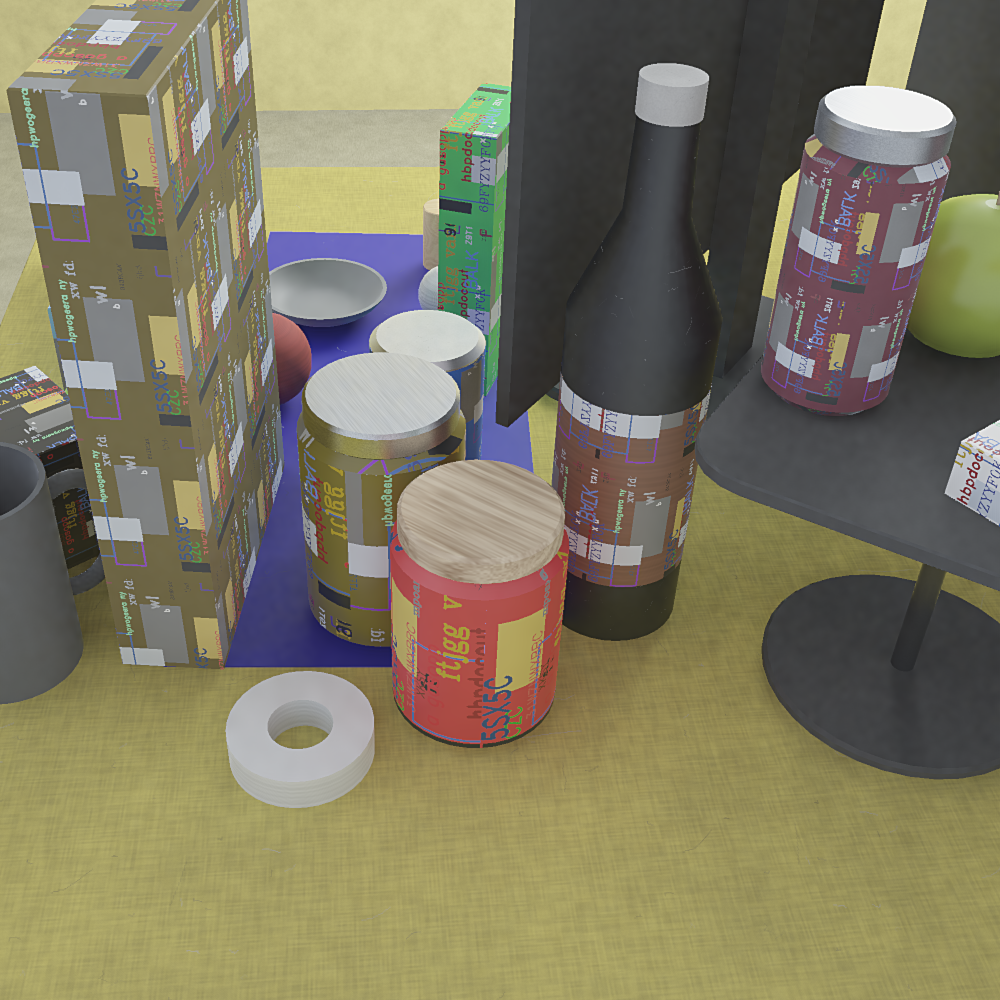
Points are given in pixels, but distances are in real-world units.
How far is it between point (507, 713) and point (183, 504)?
0.608ft

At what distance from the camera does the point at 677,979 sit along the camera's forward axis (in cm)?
53.0

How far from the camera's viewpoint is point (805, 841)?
1.932 feet

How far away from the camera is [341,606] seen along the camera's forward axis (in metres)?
0.66

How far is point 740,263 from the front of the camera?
83.9 cm

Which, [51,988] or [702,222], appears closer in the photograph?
[51,988]

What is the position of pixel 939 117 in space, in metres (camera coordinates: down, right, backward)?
(-0.156, 0.179, -0.507)

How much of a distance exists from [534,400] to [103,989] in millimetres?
361

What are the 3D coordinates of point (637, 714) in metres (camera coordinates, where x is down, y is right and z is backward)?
(0.112, 0.072, -0.648)

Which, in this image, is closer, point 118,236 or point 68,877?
point 118,236

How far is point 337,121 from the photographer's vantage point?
11.547 ft

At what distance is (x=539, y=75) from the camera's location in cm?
56.4

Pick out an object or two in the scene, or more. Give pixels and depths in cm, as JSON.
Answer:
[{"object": "jar", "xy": [364, 477], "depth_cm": 60.1}, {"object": "bowl", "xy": [325, 291], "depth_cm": 98.3}]

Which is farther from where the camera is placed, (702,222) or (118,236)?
(702,222)

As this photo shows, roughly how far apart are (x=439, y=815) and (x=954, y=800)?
25.3 centimetres

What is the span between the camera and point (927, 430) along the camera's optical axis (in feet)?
1.88

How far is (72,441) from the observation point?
0.68m

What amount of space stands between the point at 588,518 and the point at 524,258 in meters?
0.14
